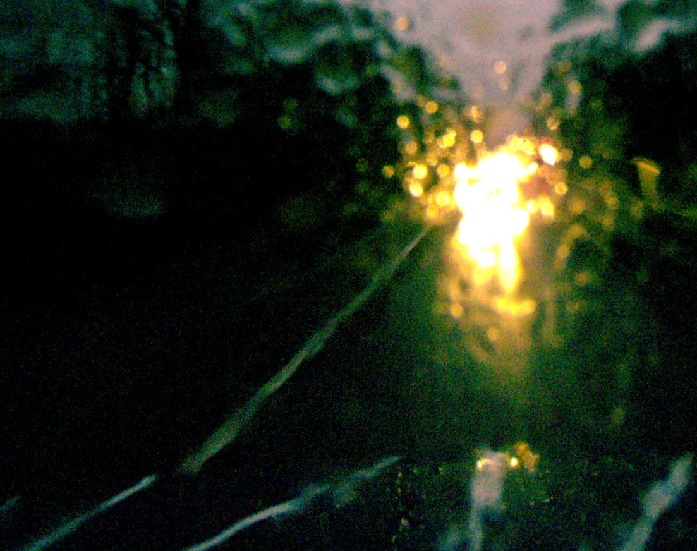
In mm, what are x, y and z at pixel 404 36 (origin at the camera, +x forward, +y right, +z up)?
(40156, 3734, 17080)

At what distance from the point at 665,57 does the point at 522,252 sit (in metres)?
46.5

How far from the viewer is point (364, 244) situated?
536 inches

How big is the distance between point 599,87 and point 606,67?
33.3ft

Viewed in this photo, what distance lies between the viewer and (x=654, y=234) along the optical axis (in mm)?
11126

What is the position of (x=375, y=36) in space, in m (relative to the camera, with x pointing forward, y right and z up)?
(40.45, 1.59, 17.02)

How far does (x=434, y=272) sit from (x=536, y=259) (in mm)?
1844

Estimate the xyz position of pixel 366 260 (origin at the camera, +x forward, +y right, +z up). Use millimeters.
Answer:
(10966, 340, 260)

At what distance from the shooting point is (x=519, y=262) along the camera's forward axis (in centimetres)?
914

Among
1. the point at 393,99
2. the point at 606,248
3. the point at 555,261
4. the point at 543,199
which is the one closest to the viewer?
the point at 555,261

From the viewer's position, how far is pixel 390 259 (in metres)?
10.7

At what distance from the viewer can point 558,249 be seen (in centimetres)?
1010

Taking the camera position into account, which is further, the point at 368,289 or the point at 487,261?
the point at 487,261

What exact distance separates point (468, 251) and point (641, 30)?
39.4 m

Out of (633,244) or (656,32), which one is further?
(656,32)

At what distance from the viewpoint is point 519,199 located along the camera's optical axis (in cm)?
2214

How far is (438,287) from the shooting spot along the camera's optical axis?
7800 mm

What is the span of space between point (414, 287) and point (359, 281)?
1270 mm

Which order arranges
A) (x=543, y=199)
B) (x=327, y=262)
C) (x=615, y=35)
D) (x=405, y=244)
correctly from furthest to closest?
(x=615, y=35), (x=543, y=199), (x=405, y=244), (x=327, y=262)

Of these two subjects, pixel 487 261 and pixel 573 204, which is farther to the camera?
pixel 573 204

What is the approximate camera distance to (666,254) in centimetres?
907

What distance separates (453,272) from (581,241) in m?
3.56

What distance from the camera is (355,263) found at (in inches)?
433
